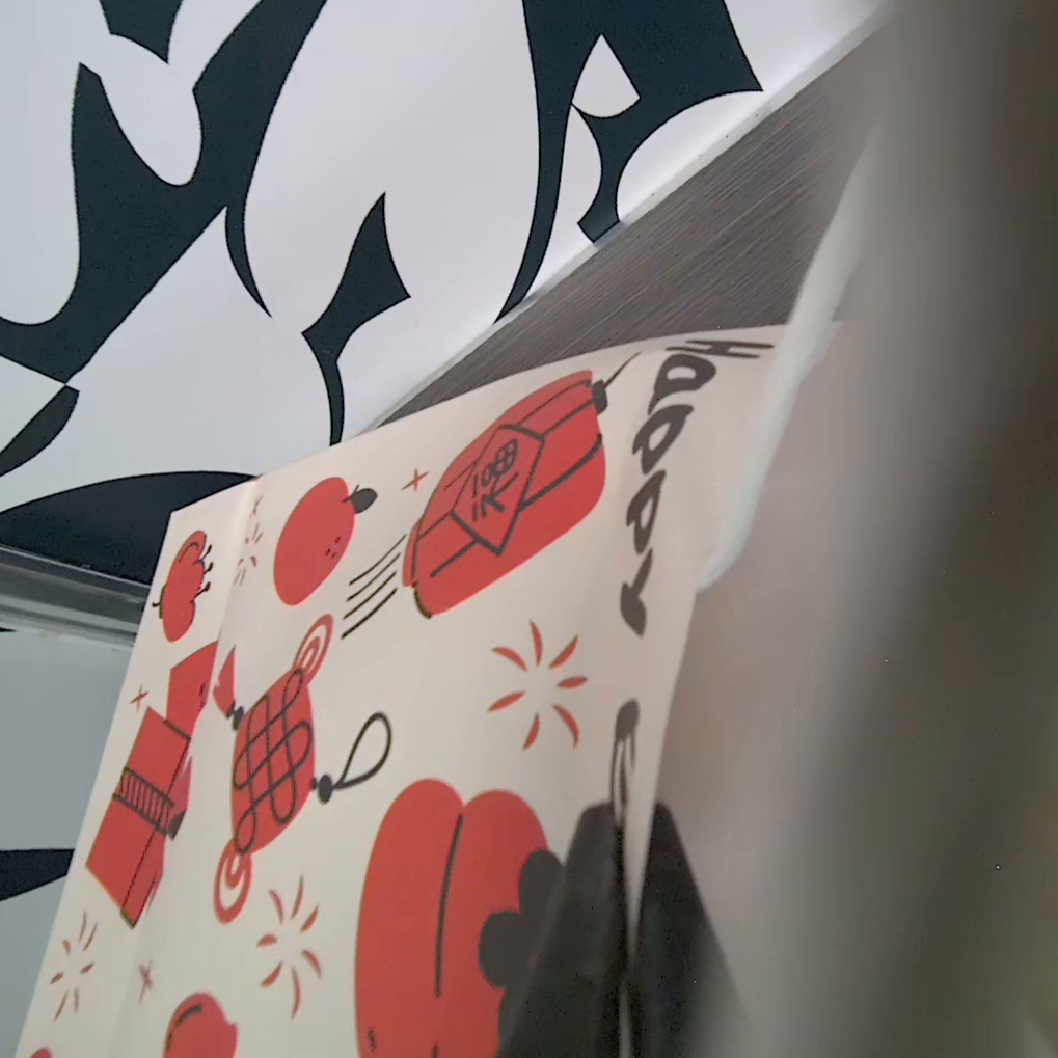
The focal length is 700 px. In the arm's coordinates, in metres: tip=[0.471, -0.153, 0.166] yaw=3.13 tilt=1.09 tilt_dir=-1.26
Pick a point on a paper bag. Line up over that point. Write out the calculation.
Paper bag: at (376, 796)
Where the gripper would land: (873, 872)
Gap right in the image ≈ -0.054 m
Gap up in the image ≈ 0.010 m
Image right, in the arm's axes = (cos(yaw), sin(yaw)) = (cos(3.13), sin(3.13)) = (-1.000, 0.012)
Image up, in the arm's axes = (-sin(yaw), cos(yaw)) = (-0.012, -1.000)
Move = gap right * image right + gap up * image up = -0.054 * (-1.000, 0.012) + 0.010 * (-0.012, -1.000) = (0.054, -0.011) m
Target = tip + move = (0.471, -0.153) + (0.054, -0.011) = (0.525, -0.164) m
Distance to move = sqrt(0.054^2 + (-0.011)^2) = 0.055 m
Already lined up (within 0.02 m)? 0.055 >= 0.02, so no
